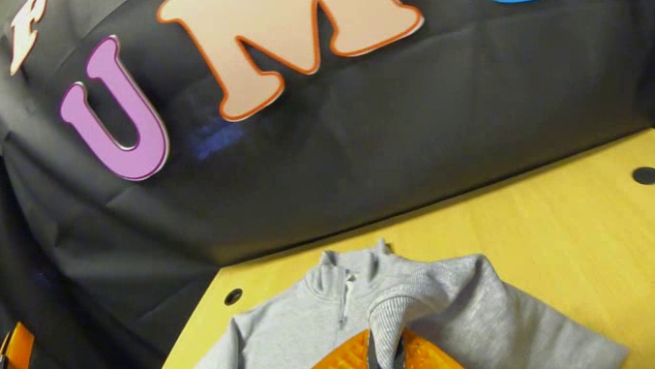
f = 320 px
I want to know how far pixel [580, 10] is from the camera. (Unit: m)
Answer:
0.319 m
Check whether the distance from the camera to pixel [525, 125] is below 0.2 m. (yes/no)
Answer:
no
What is the direct line distance between pixel [431, 35] and pixel [380, 13]? (Unit: m)
Answer:
0.092 m
Tell me which of pixel [218, 197] and pixel [431, 35] is more distant from the lens.
Answer:
pixel [218, 197]
what's the real distance pixel [580, 10] to pixel [283, 45]
(Unit: m)
Answer:
0.524 m
Find the depth of pixel [380, 13]. (Unit: m)
Answer:
0.423 m
